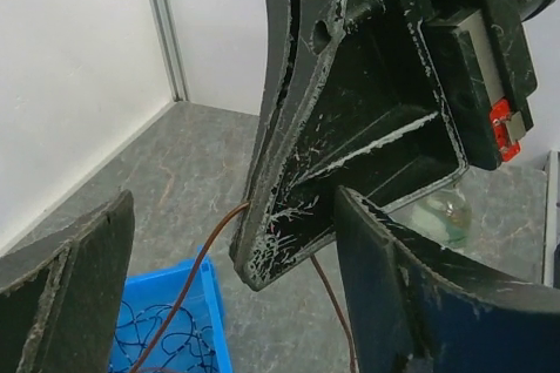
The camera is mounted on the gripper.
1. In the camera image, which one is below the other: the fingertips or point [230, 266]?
Point [230, 266].
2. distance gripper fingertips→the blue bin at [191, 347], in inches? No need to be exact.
About 17 in.
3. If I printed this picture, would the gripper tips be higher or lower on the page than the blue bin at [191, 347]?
Higher.
